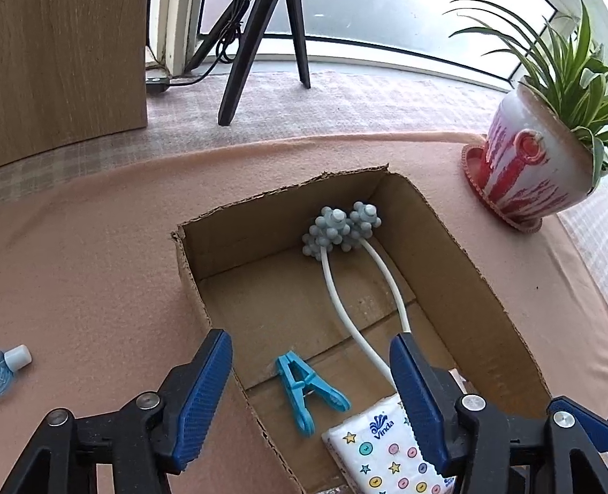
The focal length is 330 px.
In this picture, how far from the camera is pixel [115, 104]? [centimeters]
24.5
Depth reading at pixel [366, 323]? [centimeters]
22.4
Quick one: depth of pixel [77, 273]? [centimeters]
19.0
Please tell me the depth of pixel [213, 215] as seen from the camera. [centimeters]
17.2
